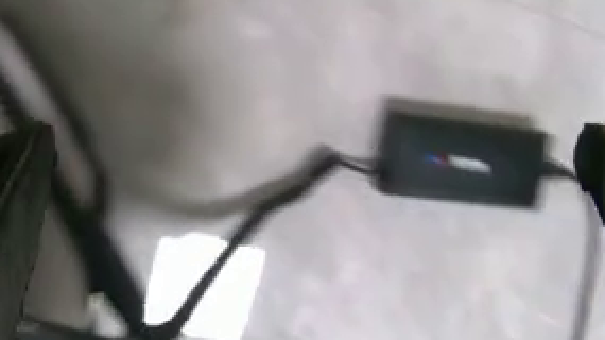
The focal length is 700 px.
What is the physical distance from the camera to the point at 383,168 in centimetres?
84.1

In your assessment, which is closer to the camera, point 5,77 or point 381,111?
point 5,77

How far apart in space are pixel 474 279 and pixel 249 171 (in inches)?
13.06

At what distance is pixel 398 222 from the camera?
2.880 feet

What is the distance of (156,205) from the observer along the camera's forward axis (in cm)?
81.8

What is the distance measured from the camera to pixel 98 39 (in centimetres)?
75.8

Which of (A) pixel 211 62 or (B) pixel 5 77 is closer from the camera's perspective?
(B) pixel 5 77

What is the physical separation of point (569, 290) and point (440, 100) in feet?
1.062

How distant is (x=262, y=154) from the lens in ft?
2.719

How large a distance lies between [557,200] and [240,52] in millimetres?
453

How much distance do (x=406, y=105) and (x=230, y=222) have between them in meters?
0.256

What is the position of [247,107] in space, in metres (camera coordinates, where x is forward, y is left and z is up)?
(0.813, 0.067, 0.073)

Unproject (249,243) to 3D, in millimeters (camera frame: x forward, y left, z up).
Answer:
(848, 67, -90)

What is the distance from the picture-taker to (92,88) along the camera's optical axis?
0.770 m

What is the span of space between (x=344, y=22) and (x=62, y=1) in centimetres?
32.1

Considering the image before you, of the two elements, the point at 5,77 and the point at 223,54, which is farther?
the point at 223,54

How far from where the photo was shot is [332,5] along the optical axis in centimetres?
81.0

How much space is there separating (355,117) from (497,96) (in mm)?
184

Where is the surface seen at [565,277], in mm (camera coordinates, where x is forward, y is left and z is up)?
(944, -349, -143)

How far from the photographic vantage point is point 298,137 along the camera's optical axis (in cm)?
83.3

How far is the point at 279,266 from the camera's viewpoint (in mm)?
861
